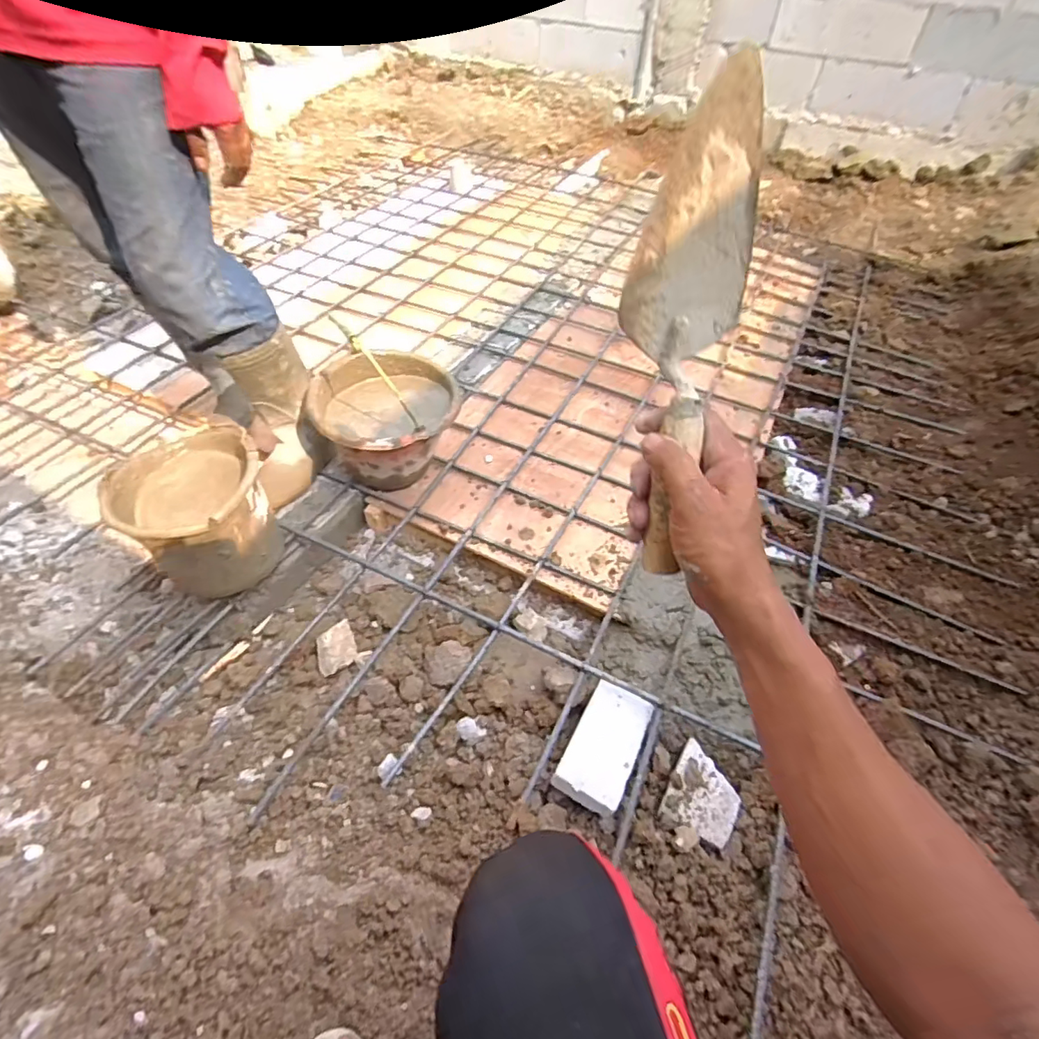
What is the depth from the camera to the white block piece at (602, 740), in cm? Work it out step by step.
Edges: (633, 693), (579, 804)
True span parallel to the image plane: about 19.2 cm
Apparent span = sqrt((633 - 579)^2 + (804 - 693)^2) = 123 px
Focal length: about 540 px
Distance = focal length * true span / apparent span = 540 * 19.2 / 123 = 84.3 cm
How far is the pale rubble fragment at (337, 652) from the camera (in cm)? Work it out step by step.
Edges: (317, 661), (355, 639)
True span parallel to the image plane: about 7.8 cm
Apparent span = sqrt((355 - 317)^2 + (661 - 639)^2) = 44 px
Distance = focal length * true span / apparent span = 540 * 7.8 / 44 = 95.7 cm
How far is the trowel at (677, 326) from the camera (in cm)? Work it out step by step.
Edges: (761, 63), (643, 561)
True span parallel to the image plane: about 33.2 cm
Apparent span = sqrt((761 - 643)^2 + (561 - 63)^2) = 512 px
Distance = focal length * true span / apparent span = 540 * 33.2 / 512 = 35.0 cm
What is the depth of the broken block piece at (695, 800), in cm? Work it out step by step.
Edges: (701, 746), (663, 820)
True span parallel to the image plane: about 12.4 cm
Apparent span = sqrt((701 - 663)^2 + (820 - 746)^2) = 83 px
Distance = focal length * true span / apparent span = 540 * 12.4 / 83 = 80.7 cm
